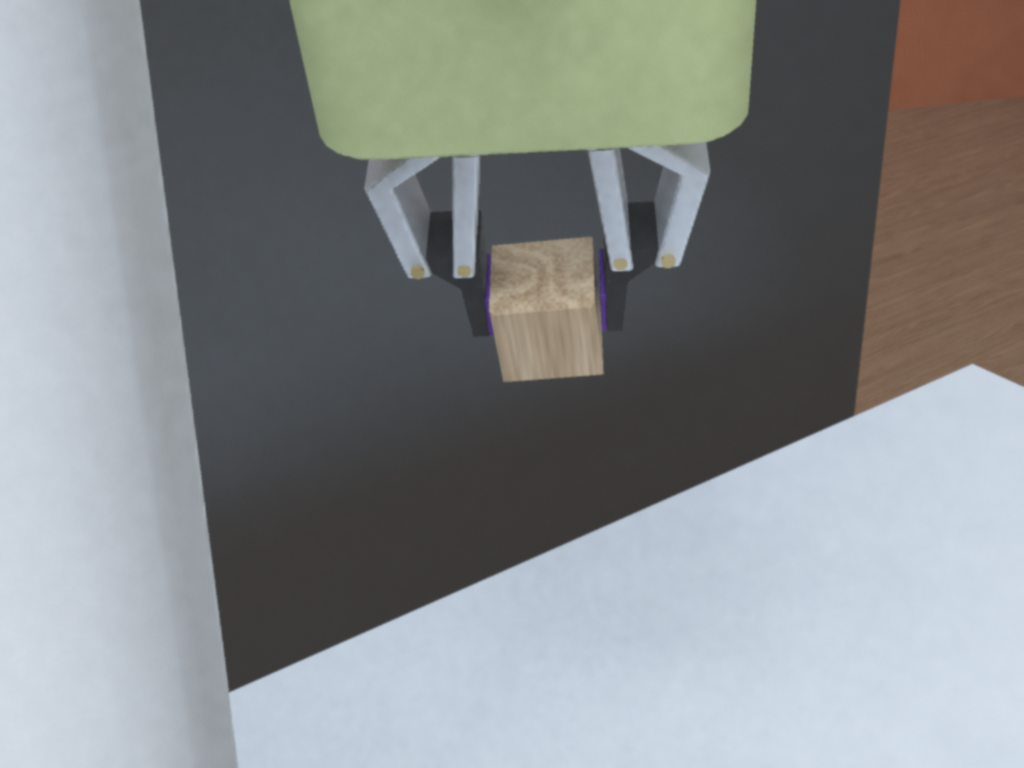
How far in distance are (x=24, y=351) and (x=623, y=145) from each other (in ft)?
0.820

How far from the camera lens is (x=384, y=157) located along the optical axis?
360mm

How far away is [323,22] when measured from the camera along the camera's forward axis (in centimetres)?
33.0

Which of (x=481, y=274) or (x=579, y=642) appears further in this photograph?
(x=579, y=642)

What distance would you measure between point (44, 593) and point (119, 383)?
0.025 meters

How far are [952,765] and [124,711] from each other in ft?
1.682

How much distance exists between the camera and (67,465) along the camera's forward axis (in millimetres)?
134

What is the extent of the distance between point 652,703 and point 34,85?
1.785ft

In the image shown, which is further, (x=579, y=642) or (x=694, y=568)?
(x=694, y=568)

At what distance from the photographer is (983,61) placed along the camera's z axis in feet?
12.237

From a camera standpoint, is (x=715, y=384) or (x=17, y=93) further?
(x=715, y=384)

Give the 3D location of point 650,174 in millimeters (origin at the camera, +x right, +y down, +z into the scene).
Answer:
(88, -134, 811)

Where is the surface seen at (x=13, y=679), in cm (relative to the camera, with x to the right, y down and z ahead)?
(-5.5, 3.3, 14.1)

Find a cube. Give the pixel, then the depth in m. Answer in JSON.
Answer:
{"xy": [546, 309], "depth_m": 0.413}

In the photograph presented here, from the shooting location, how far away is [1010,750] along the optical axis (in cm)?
58.5

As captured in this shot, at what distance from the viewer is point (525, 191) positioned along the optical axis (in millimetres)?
759

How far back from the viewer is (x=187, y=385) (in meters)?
0.156

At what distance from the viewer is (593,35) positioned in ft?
1.084
